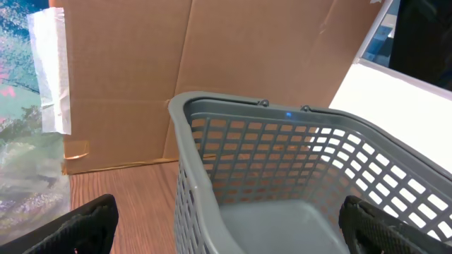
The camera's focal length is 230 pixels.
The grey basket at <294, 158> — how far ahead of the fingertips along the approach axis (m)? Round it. The grey basket at <294, 158> is 0.34m ahead.
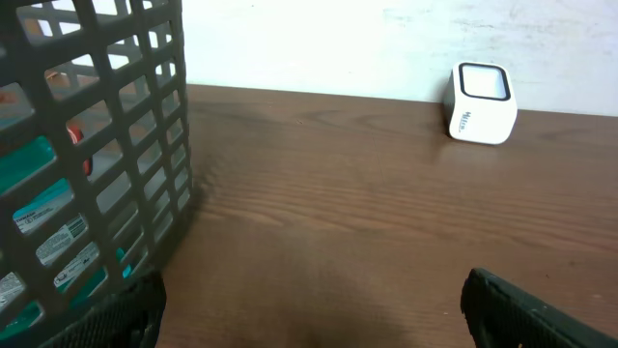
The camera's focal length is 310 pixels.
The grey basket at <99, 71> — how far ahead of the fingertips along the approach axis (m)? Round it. The grey basket at <99, 71> is 0.09m ahead.
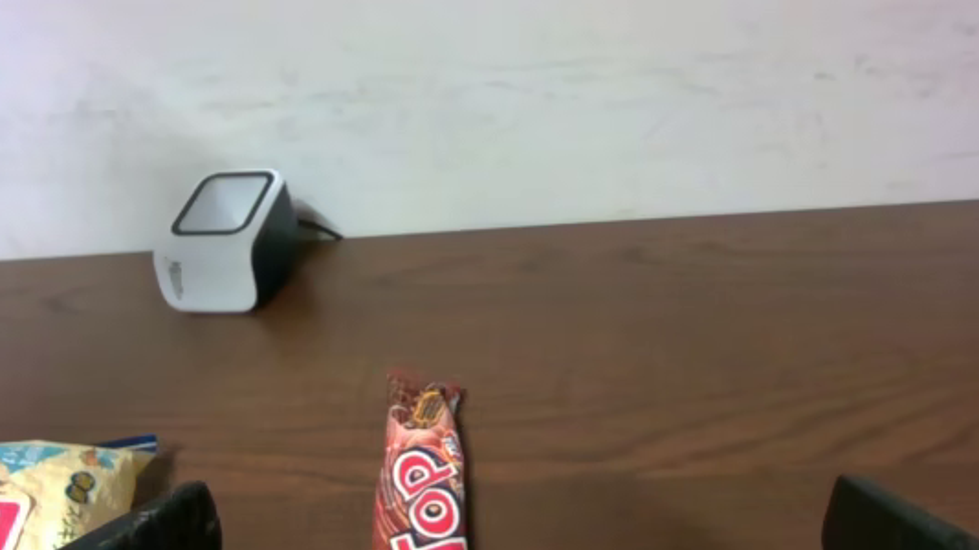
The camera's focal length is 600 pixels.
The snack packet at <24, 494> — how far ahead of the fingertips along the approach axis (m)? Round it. The snack packet at <24, 494> is 0.13m ahead.
